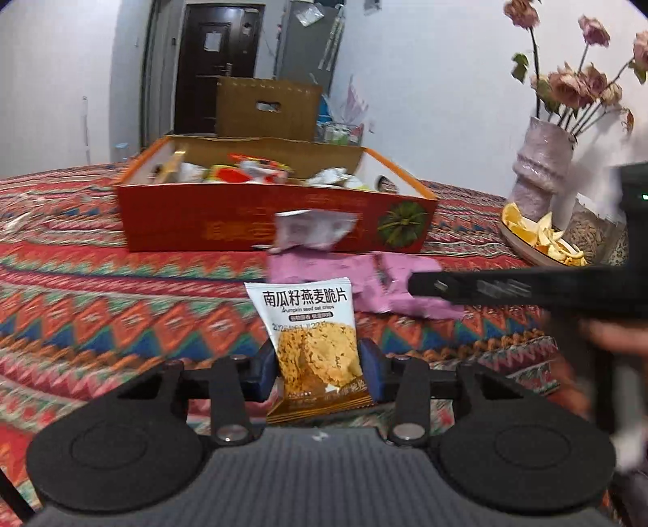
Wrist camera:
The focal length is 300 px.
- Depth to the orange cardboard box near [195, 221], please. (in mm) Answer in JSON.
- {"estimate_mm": 255}
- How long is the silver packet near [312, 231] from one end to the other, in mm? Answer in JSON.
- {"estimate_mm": 64}
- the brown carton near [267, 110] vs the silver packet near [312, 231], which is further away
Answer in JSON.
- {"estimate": "brown carton"}
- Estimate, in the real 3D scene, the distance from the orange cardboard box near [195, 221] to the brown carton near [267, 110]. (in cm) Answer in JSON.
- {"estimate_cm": 92.7}
